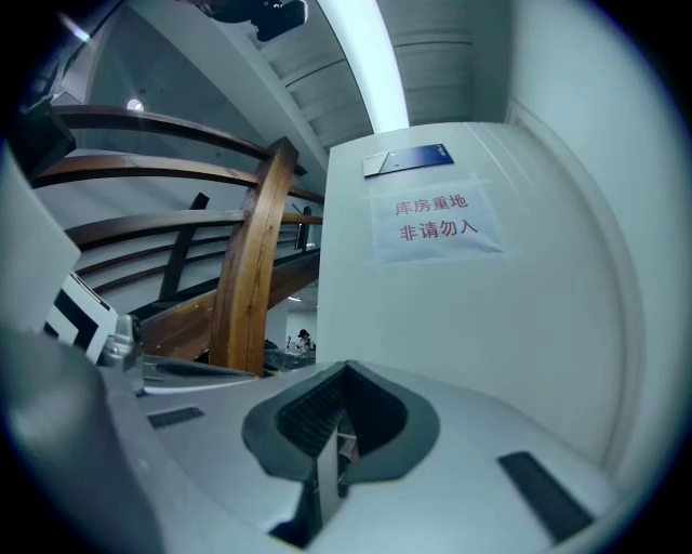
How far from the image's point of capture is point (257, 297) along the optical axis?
560mm

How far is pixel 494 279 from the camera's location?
267mm

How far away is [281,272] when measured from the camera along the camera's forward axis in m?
0.90

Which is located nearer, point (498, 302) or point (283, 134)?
point (498, 302)

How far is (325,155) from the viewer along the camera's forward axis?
3.533 feet

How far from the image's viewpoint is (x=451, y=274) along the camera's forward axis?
303 mm

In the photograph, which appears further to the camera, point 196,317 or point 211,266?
point 211,266

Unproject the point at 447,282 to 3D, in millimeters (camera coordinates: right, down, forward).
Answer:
(203, 9, 302)

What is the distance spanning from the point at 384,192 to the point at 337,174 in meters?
0.20

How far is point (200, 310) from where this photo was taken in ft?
1.52

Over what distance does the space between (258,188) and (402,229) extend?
65.1 cm

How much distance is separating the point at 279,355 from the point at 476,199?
1.33 metres

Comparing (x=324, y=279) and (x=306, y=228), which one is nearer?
(x=324, y=279)

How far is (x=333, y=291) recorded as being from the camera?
1.264 feet

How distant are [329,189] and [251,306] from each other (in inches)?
19.00

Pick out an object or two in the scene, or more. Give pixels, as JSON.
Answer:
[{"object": "key", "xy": [343, 446]}]

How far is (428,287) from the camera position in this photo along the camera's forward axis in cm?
31.4

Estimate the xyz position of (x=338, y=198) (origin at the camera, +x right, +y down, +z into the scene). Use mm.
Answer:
(-25, -245, 470)
